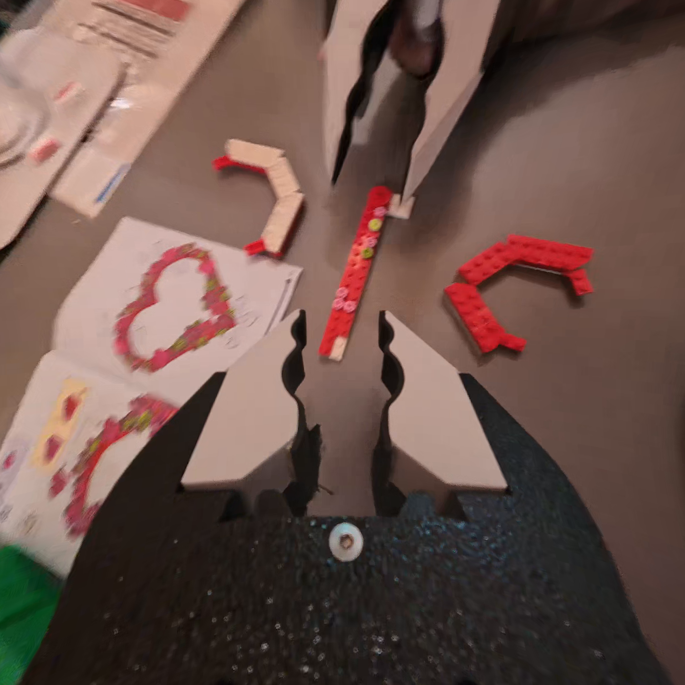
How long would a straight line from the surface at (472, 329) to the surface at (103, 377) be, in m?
0.267
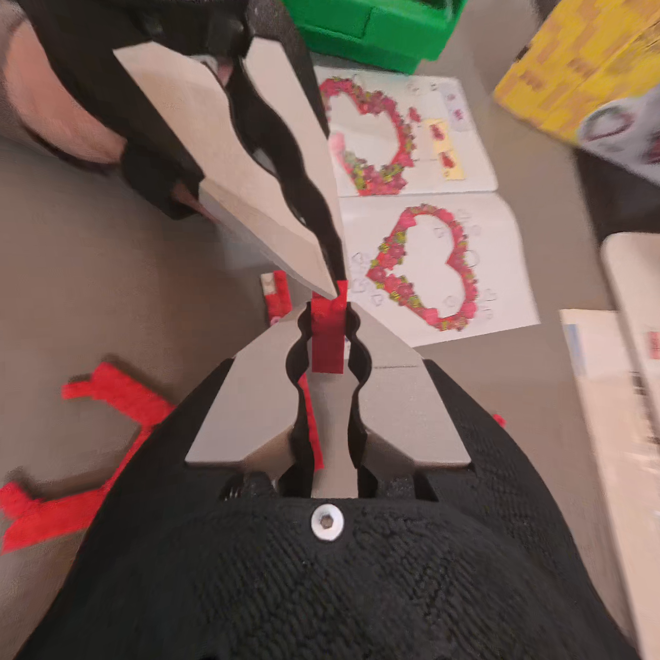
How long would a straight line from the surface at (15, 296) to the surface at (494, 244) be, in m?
0.329
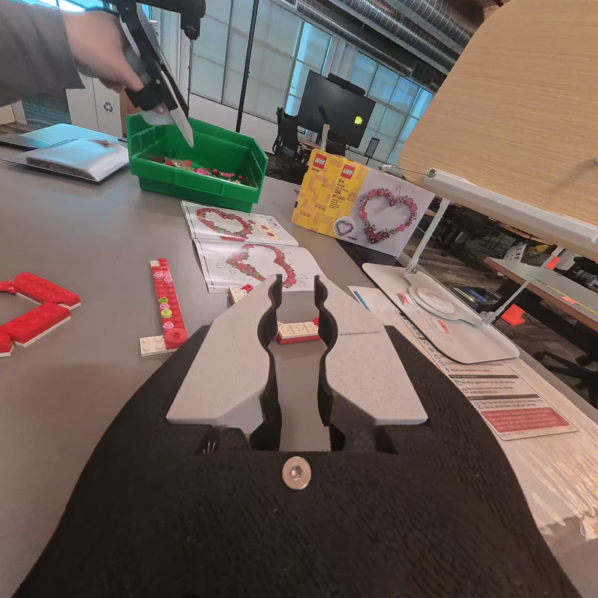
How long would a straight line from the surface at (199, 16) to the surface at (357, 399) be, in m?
0.487
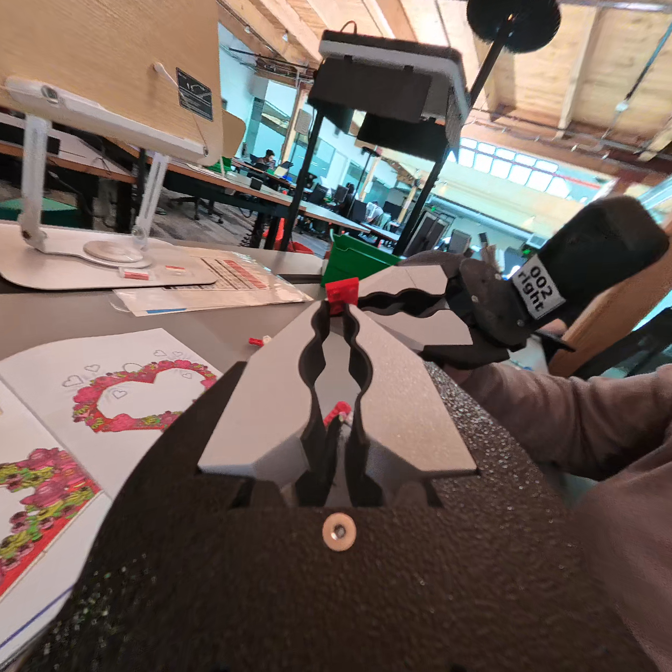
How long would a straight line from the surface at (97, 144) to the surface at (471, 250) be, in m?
2.821
